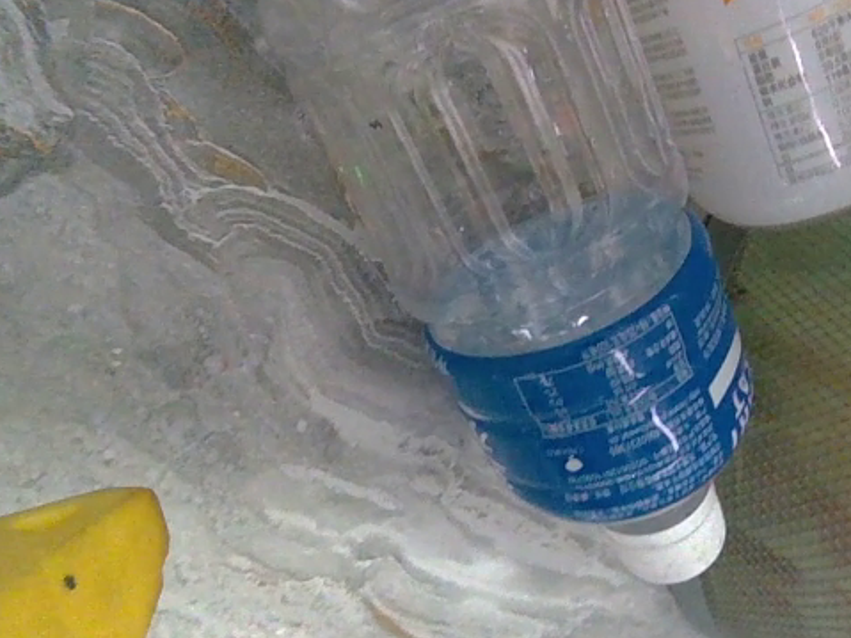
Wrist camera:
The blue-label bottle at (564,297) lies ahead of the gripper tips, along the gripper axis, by 0.04 m.
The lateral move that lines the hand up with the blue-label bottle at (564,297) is 0.01 m right.
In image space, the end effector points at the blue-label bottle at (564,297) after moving up.
